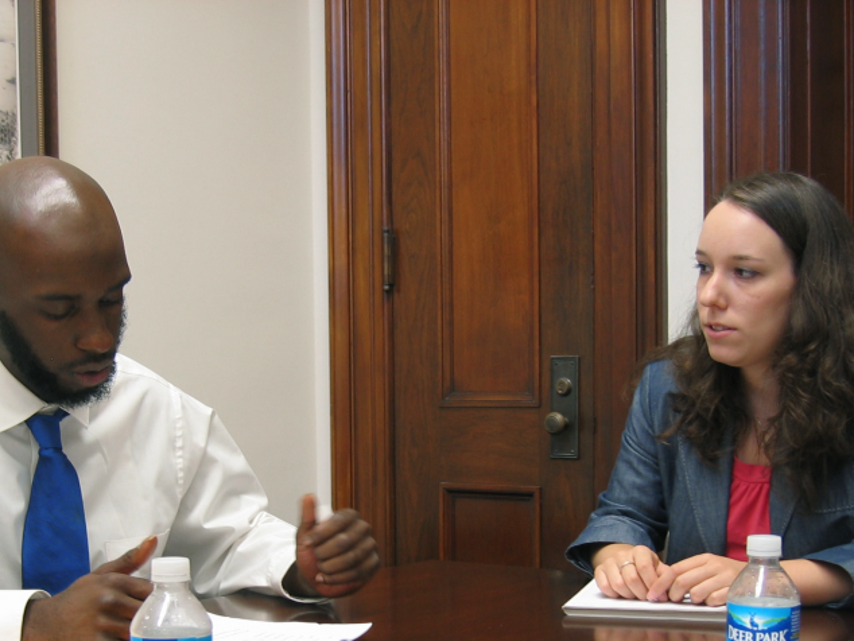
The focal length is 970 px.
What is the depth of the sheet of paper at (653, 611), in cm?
132.4
